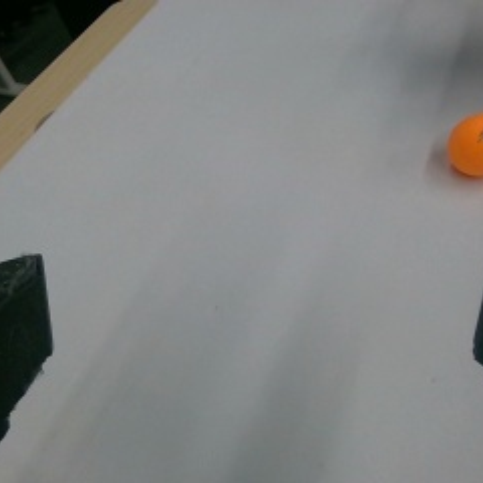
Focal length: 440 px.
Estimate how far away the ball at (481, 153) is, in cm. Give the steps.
Actual size ≈ 4.0 cm
Edge pixels: (481, 113), (481, 178)
Size in the image = 178 - 113 = 65 px
Distance from the camera = focal length * actual size / size in the image = 440 * 4.0 / 65 = 27.1 cm
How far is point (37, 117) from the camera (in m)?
0.464
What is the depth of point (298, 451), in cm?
21.9
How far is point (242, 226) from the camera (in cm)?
30.9
